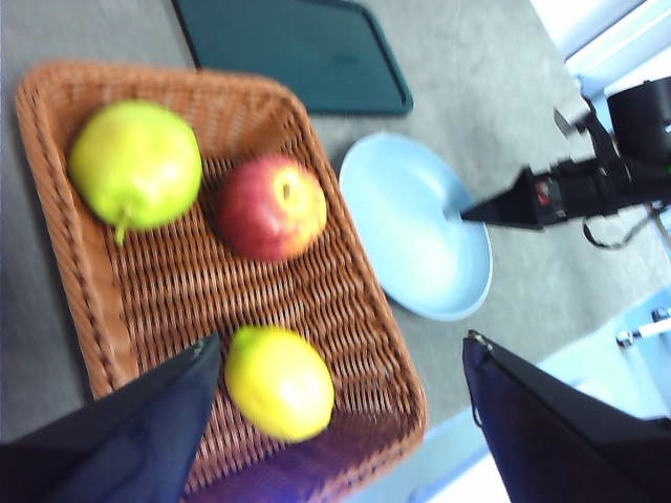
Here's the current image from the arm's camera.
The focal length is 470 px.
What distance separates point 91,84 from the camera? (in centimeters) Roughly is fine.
29
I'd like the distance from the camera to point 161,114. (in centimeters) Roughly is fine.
29
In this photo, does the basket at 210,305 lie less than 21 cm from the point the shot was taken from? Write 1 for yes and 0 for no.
0
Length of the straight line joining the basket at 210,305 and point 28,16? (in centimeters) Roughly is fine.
25
